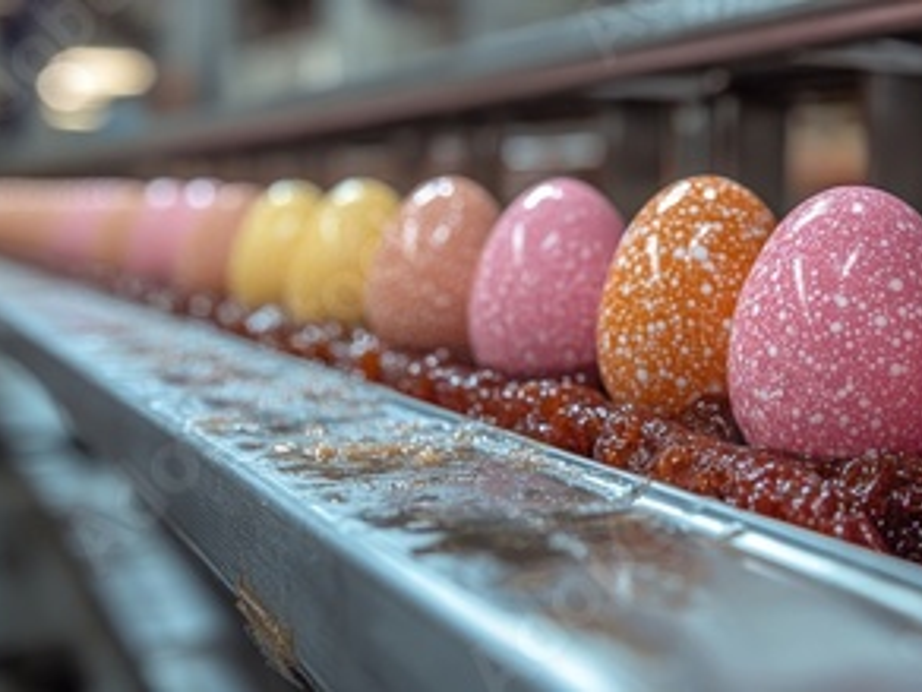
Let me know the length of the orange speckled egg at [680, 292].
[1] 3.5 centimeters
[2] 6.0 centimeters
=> 2
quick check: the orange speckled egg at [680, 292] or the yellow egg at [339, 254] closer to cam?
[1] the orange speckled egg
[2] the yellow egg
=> 1
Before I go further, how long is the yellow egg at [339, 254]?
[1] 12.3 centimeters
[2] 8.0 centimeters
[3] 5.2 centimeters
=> 3
